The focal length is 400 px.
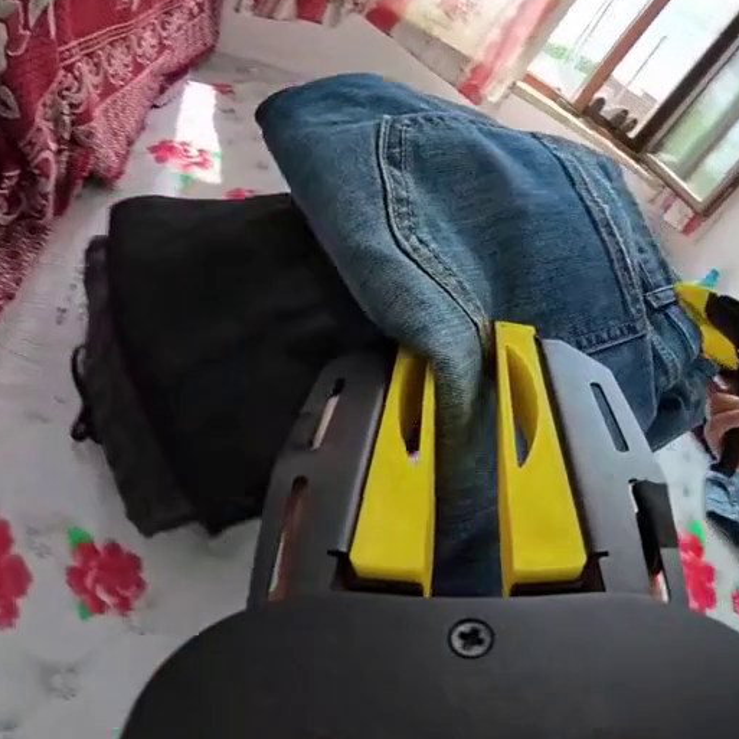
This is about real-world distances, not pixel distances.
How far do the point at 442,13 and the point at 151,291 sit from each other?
1419mm

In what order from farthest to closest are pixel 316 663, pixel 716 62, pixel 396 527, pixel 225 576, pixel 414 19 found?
pixel 716 62 → pixel 414 19 → pixel 225 576 → pixel 396 527 → pixel 316 663

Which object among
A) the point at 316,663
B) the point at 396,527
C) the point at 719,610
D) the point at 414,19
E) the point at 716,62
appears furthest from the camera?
the point at 716,62

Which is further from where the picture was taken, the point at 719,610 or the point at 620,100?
the point at 620,100

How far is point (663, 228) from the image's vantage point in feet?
6.369

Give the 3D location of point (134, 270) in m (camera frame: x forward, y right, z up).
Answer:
(0.278, -0.179, 0.067)

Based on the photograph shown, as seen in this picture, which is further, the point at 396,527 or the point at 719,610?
the point at 719,610

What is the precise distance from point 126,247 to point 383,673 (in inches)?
13.03

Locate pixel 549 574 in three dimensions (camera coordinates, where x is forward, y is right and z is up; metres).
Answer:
(0.060, 0.028, -0.036)

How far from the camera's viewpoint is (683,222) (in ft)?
5.988

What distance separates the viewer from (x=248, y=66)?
3.690 feet

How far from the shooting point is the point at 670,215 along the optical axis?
184.2 cm

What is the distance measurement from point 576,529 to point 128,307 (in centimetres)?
30.4

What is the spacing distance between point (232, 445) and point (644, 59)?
2.501m

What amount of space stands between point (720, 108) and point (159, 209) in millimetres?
2869

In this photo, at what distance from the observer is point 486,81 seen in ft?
3.968

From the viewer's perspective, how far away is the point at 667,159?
1801 millimetres

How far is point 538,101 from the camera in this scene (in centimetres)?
137.0

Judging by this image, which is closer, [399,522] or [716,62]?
[399,522]

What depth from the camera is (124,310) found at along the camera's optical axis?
27.1 cm

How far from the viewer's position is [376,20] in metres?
1.040

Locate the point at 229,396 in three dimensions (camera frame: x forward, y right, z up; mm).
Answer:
(279, -97, -20)

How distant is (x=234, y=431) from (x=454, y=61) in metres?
1.473
